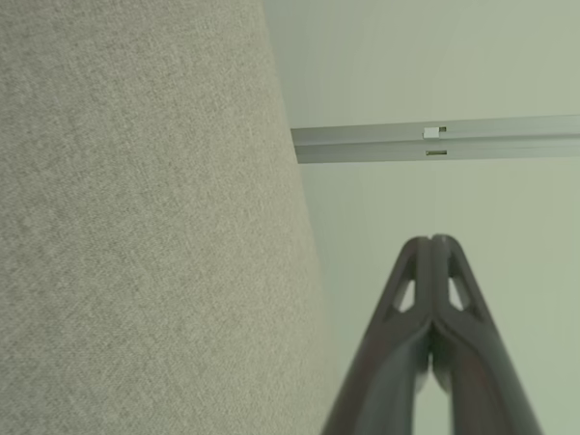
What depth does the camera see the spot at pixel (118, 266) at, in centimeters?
22.4 centimeters.

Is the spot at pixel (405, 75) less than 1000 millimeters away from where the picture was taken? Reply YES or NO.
YES.

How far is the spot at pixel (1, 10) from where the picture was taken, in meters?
0.177 meters.

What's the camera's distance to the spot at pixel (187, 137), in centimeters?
27.2 centimeters.

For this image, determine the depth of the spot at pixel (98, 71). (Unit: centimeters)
21.6 centimeters.

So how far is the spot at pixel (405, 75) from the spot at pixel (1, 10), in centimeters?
58.7 centimeters.

